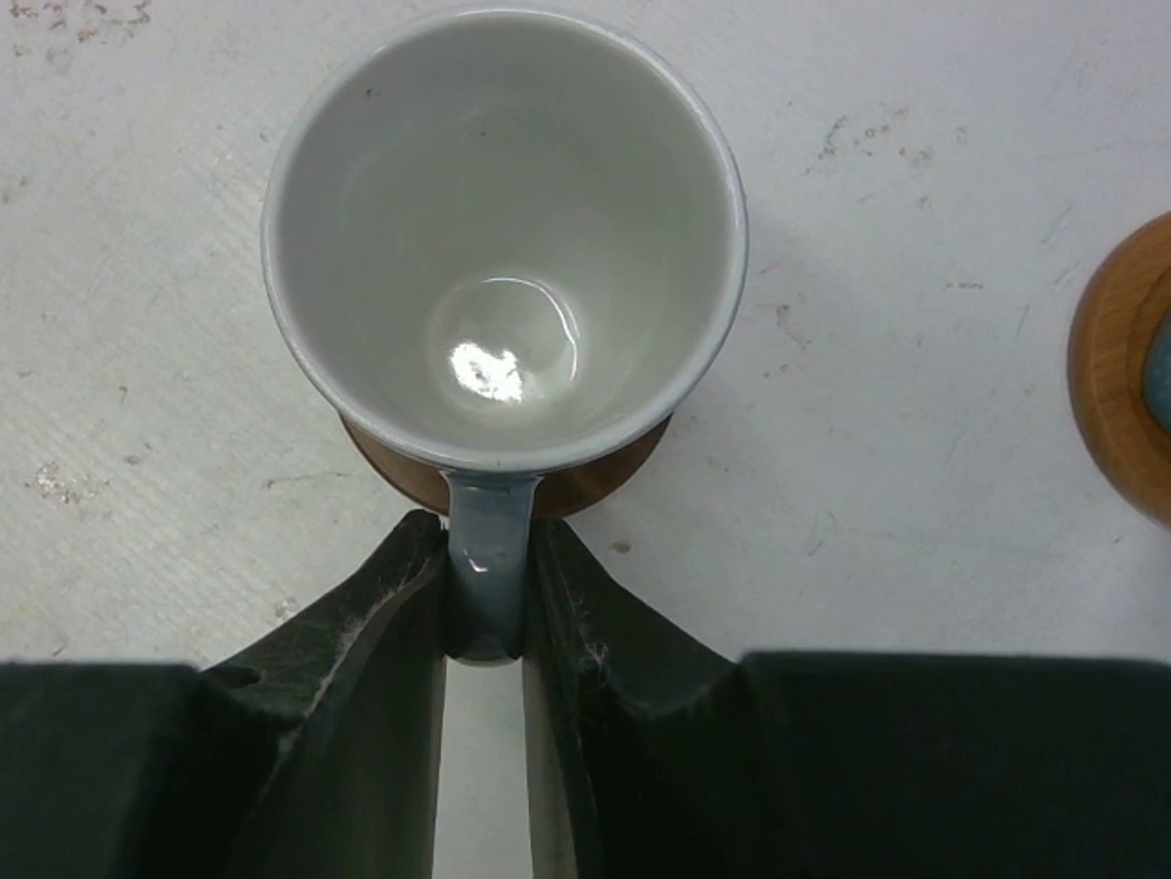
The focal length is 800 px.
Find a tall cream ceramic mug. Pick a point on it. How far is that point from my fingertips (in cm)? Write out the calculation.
Where the fingertips would meet: pixel (483, 535), depth ≈ 14.9 cm
Tall cream ceramic mug: pixel (507, 211), depth ≈ 14.4 cm
Forward = object depth − fingertip depth = 14.4 − 14.9 = -0.5 cm
Right of the fingertips ≈ 0.5 cm
Down from the fingertips ≈ -5.9 cm
Straight-line distance = √(forward² + right² + down²) = √((-0.5)² + 0.5² + (-5.9)²) = 5.9 cm
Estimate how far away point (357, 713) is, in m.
0.060
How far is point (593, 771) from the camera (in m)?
0.056
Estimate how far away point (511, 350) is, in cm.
15.8
